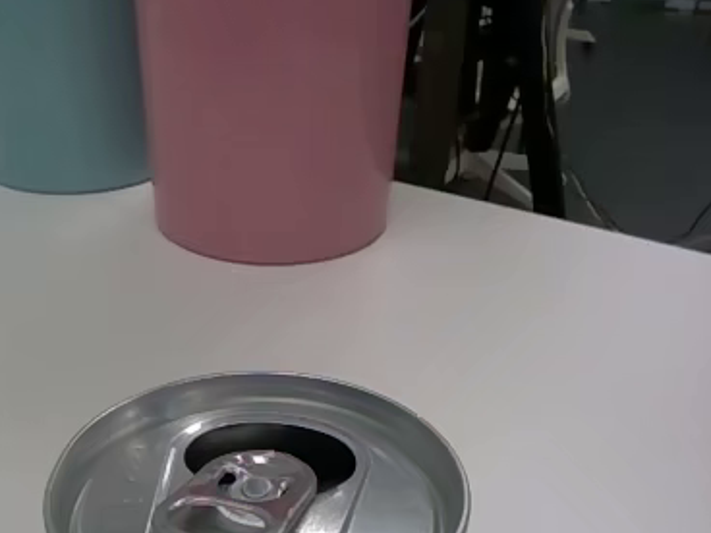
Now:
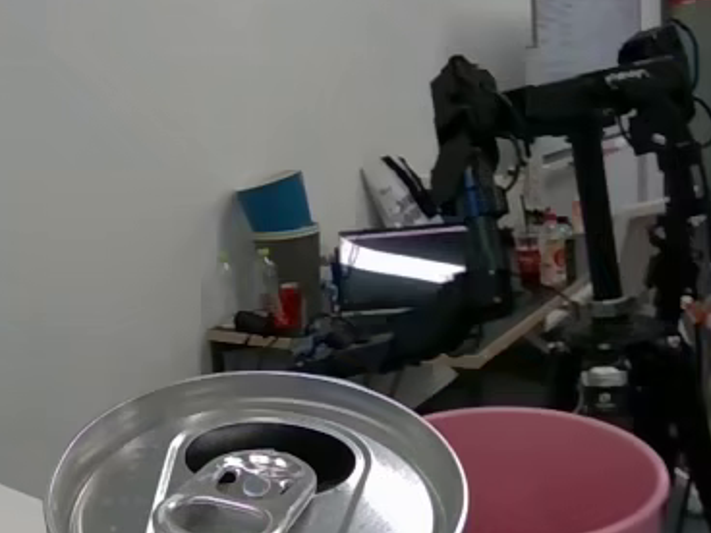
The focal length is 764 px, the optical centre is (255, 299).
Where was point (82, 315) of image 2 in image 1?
out of view
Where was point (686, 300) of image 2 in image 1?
out of view
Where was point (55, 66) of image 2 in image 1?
out of view
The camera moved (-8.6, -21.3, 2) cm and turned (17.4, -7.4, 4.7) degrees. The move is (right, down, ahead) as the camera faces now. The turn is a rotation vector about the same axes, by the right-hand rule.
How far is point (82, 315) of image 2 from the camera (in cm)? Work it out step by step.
Match in image 1: out of view, so can't triangulate
Depth ~ 177.6 cm
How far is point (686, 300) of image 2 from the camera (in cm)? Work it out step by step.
Match in image 1: out of view, so can't triangulate
Depth ~ 82.7 cm
